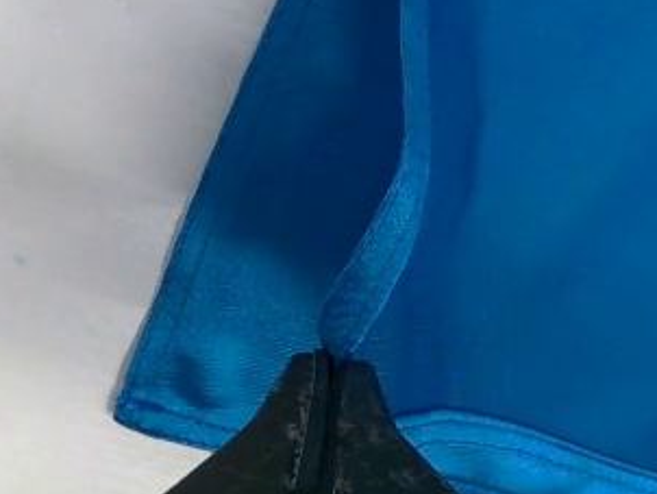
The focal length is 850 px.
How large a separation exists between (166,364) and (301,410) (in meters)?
0.09

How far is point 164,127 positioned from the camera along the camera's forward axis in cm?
17.0

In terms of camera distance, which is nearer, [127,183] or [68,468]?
[127,183]

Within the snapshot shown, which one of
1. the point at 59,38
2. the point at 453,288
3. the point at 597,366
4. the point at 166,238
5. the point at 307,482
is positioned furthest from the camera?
the point at 597,366

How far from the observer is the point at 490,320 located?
21.1 cm

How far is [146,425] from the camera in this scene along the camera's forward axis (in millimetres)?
198

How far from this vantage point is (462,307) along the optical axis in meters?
0.21

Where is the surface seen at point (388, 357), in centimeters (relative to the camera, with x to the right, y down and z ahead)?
(1.5, 2.7, 20.5)

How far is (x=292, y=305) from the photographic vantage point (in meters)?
0.19

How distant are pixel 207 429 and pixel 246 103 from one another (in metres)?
0.08

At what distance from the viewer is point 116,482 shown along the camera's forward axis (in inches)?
8.07

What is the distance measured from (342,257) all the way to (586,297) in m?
0.07

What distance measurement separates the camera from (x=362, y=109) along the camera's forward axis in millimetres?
177

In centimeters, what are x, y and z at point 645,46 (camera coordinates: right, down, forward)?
(7.0, -4.4, 18.6)

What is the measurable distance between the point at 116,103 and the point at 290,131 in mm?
35

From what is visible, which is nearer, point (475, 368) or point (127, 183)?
point (127, 183)

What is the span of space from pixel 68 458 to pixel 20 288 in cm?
4.6

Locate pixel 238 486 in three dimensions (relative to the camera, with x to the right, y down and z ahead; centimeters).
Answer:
(-0.9, 2.5, 8.7)

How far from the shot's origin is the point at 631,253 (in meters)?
0.21

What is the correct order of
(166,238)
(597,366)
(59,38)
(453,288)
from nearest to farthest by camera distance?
1. (59,38)
2. (166,238)
3. (453,288)
4. (597,366)

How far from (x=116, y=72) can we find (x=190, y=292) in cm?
5.0

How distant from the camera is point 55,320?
0.600 ft

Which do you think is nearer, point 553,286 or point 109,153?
point 109,153
